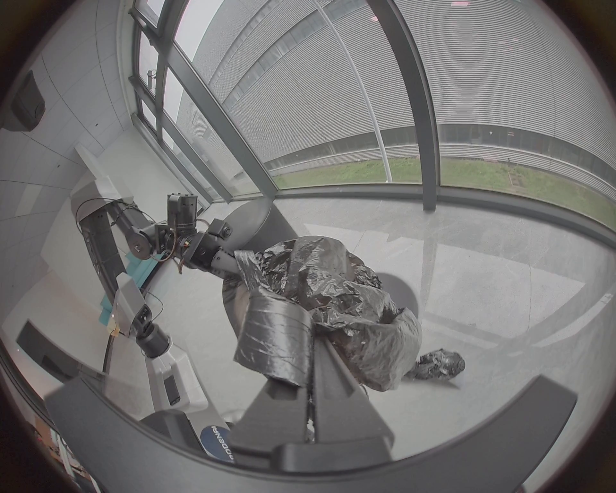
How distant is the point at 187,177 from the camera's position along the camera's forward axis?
94.47 inches

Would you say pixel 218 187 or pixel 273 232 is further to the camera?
pixel 218 187

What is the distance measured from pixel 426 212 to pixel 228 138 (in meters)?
1.45

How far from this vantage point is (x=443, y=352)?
1.077ft

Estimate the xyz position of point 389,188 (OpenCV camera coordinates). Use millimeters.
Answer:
(455, -322, 834)

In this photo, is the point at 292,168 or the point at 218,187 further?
the point at 218,187

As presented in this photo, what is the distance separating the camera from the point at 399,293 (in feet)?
1.23

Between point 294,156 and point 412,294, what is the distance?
3.538 feet

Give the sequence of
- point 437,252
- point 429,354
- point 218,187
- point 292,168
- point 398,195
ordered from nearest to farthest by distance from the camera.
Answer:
point 429,354
point 437,252
point 398,195
point 292,168
point 218,187

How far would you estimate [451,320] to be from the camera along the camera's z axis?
1.292 feet

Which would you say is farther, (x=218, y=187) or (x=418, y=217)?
(x=218, y=187)

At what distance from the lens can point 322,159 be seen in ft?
3.17

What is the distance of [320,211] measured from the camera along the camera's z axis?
1.08m

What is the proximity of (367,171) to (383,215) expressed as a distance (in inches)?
10.96

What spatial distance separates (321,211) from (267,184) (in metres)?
0.67

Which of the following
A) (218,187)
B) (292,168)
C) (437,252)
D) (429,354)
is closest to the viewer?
(429,354)

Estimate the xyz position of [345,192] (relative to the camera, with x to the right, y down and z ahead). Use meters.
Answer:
(0.238, -0.346, 1.009)

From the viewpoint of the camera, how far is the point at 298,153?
1019mm

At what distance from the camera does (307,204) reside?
1.22 m

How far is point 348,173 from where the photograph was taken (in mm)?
955

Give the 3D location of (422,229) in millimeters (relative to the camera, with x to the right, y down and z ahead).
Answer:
(513, -80, 653)

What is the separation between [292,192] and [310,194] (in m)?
0.21

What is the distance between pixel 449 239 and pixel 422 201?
0.879ft
